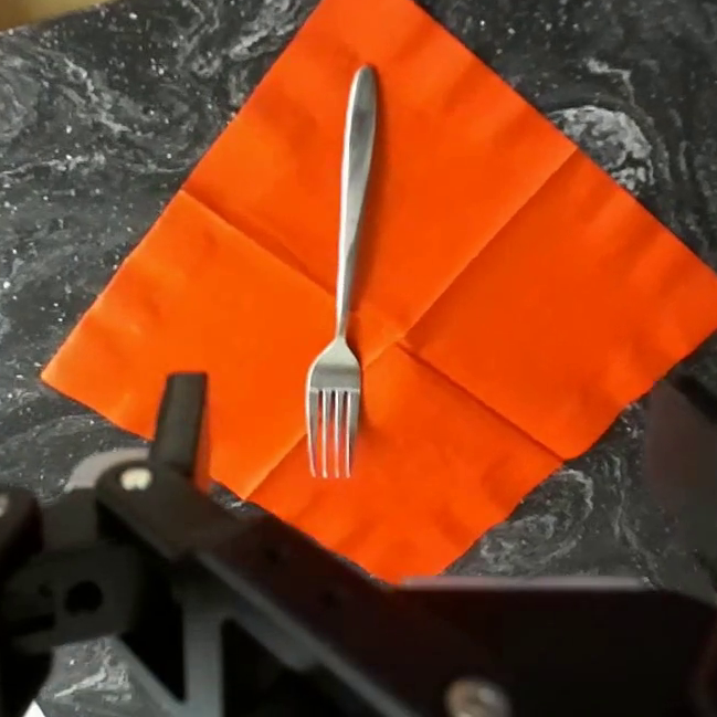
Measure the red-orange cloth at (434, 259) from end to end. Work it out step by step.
Physical span ~ 23.9 cm
Opposite edges: (232, 488), (553, 126)
Span in pixels = sqrt((553 - 232)**2 + (488 - 126)**2) = 484 px
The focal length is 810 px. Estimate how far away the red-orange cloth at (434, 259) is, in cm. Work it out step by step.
Distance from the camera = focal length * physical span / span in pixels = 810 * 23.9 / 484 = 40.0 cm
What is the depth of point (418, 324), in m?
0.393
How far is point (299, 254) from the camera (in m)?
0.374
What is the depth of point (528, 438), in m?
0.427
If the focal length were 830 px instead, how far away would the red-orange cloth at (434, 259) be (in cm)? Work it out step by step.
Distance from the camera = focal length * physical span / span in pixels = 830 * 23.9 / 484 = 41.0 cm
